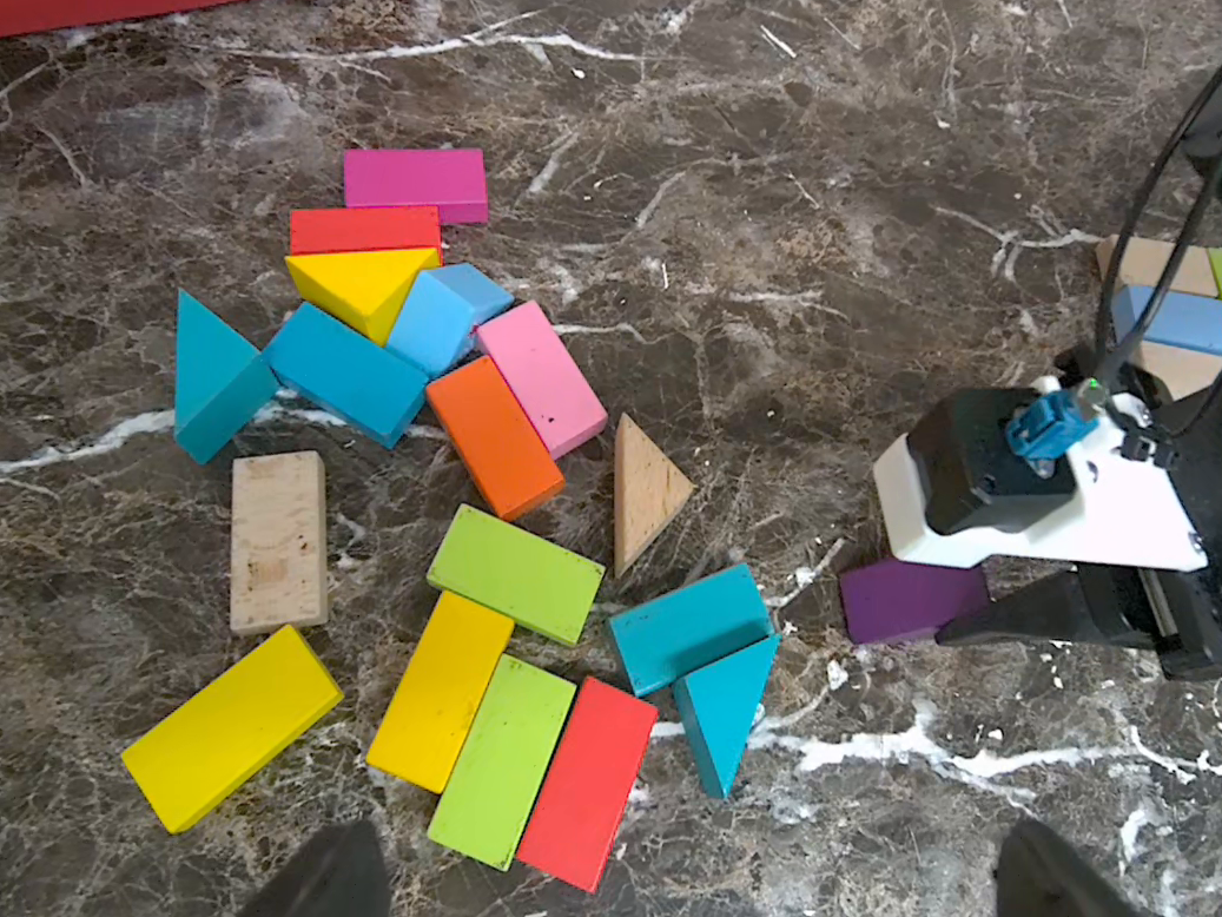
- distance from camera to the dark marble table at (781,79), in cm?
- It's 44.0 cm away.
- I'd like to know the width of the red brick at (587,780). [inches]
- Around 1.2 in across.
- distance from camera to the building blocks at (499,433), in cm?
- 31.7 cm, roughly.
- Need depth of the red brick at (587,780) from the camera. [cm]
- Approximately 27.8 cm.
